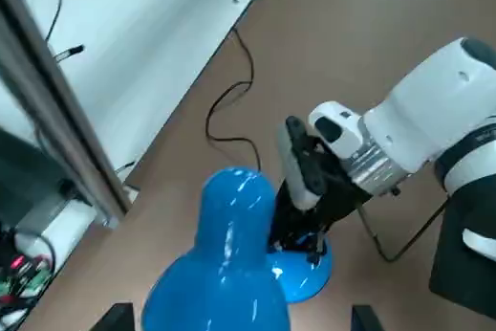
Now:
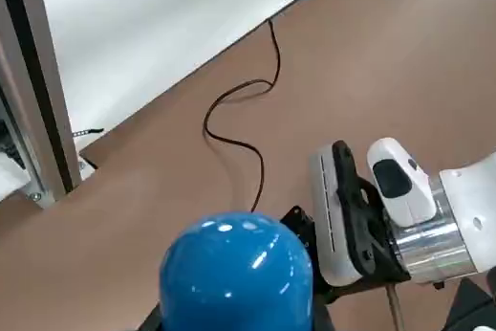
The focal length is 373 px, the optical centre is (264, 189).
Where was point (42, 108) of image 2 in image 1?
[92, 160]
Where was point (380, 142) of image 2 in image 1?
[318, 107]
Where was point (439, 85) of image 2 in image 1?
[395, 29]
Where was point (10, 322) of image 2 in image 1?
hidden
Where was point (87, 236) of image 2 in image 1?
[148, 239]
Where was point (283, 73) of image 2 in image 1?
[256, 70]
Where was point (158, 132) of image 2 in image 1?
[173, 150]
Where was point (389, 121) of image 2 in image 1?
[356, 76]
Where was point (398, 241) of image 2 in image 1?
[346, 169]
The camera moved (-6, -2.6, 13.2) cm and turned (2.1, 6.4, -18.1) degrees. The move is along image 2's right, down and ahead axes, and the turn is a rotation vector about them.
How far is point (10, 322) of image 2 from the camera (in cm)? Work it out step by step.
In image 1: hidden, so can't triangulate
Estimated depth ≈ 36.1 cm
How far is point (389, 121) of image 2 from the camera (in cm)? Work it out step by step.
In image 1: (356, 76)
Lens distortion: small
With the camera's turn undone = (356, 76) rotated by (-2.1, -6.4, 18.1) degrees = (340, 120)
Parallax in x = 340 - 389 = -49 px
Pixels from centre = 340 - 264 = 76 px
Depth = (focal length · move right - pixels from centre · move ahead) / parallax = (373 · (-6) - 76 · 13.2) / (-49) = (-2238 - 1003.2) / (-49) = -3241.2 / (-49) = 66.1 cm
